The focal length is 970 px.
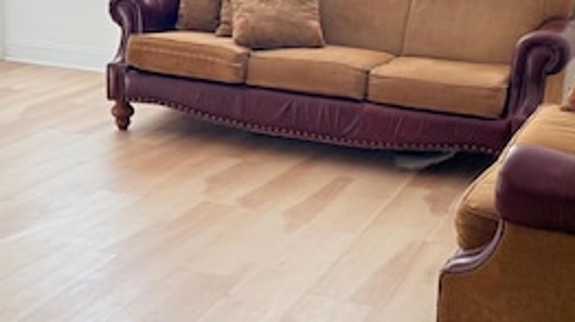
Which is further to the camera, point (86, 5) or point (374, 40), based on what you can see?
point (86, 5)

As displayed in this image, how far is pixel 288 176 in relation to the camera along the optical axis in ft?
13.6

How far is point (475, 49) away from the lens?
176 inches

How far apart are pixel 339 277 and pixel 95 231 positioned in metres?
0.90

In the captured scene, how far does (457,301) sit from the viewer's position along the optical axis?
245cm

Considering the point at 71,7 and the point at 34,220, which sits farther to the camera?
the point at 71,7

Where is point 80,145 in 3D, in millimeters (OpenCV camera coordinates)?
(-936, -71, 4398)

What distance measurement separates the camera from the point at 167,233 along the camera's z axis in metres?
3.44

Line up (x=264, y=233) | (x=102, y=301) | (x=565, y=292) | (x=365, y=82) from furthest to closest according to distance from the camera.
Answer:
(x=365, y=82) → (x=264, y=233) → (x=102, y=301) → (x=565, y=292)

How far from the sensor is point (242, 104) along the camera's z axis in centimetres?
438

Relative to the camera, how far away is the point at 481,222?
250cm

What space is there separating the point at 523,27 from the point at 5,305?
2.65 meters

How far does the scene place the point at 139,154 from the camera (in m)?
4.32

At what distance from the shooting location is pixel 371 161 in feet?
14.5

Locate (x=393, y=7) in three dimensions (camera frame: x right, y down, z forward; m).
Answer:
(0.51, -0.74, 4.64)

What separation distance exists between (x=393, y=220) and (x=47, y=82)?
104 inches

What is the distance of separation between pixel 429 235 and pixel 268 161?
3.37ft

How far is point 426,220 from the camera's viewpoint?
370cm

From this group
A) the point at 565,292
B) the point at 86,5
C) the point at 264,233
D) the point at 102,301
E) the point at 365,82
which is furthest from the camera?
the point at 86,5

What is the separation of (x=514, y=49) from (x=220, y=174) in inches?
54.6

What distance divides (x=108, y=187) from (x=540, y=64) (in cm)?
181

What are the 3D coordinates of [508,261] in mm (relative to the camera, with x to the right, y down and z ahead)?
(534, 244, 2357)

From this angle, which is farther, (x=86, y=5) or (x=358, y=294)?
(x=86, y=5)
